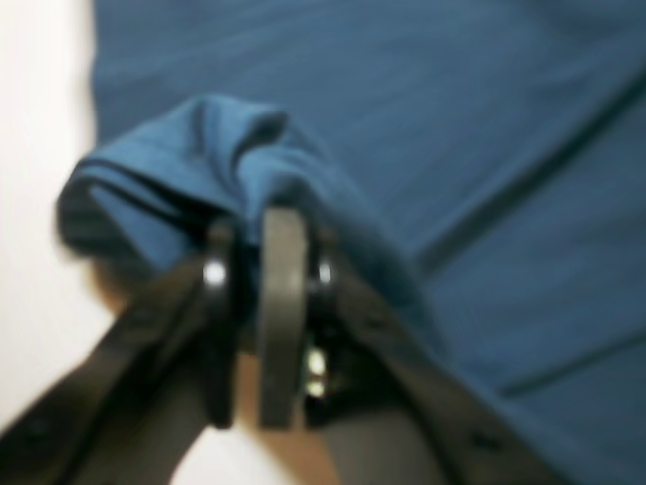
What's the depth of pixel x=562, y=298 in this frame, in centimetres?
23.6 centimetres
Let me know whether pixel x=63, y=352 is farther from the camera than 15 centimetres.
yes
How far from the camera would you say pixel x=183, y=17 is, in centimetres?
29.9 centimetres
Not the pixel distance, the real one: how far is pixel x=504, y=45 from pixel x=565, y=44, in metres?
0.026 metres
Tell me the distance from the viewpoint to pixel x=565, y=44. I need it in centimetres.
25.6 centimetres
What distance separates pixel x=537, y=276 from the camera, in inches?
9.5 inches
